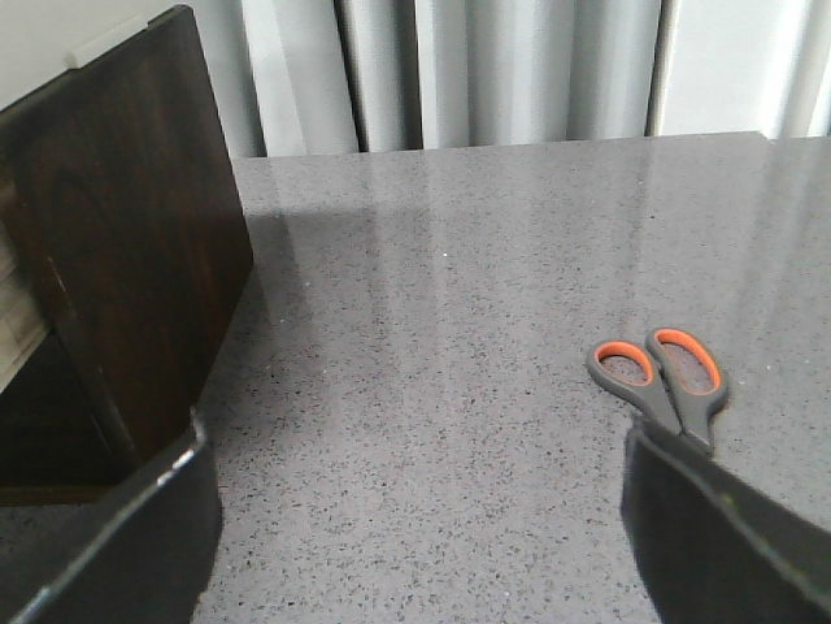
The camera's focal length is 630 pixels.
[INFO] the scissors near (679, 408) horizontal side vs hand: right
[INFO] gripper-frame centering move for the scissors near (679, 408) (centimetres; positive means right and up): (15, -12)
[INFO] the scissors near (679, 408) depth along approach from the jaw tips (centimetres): 22
